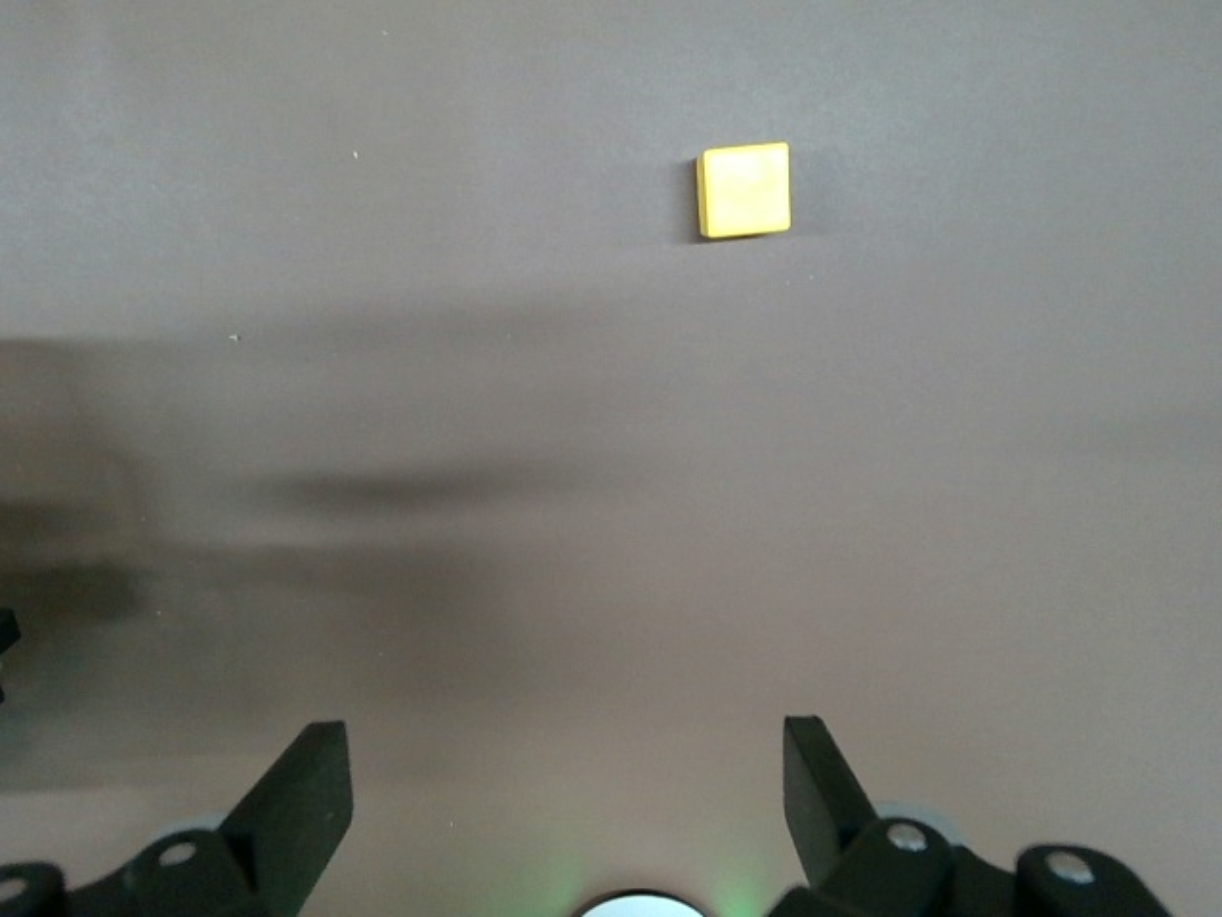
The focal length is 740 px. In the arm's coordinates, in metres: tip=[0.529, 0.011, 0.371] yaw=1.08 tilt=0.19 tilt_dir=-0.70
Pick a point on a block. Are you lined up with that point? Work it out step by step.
Block: at (745, 190)
Spot straight below the gripper: (615, 387)
Offset right in the picture ≈ 0.082 m
Offset up in the picture ≈ 0.129 m
Picture right, in the arm's axes = (cos(yaw), sin(yaw)) = (cos(1.08), sin(1.08)) = (0.471, 0.882)
Picture up, in the arm's axes = (-sin(yaw), cos(yaw)) = (-0.882, 0.471)
Move = offset right × picture right + offset up × picture up = 0.082 × (0.471, 0.882) + 0.129 × (-0.882, 0.471) = (-0.075, 0.133) m
Target = tip + move = (0.529, 0.011) + (-0.075, 0.133) = (0.454, 0.144) m
Distance to move = √((-0.075)² + 0.133²) = 0.153 m
Lined up (within 0.02 m)? 0.153 ≥ 0.02, so no
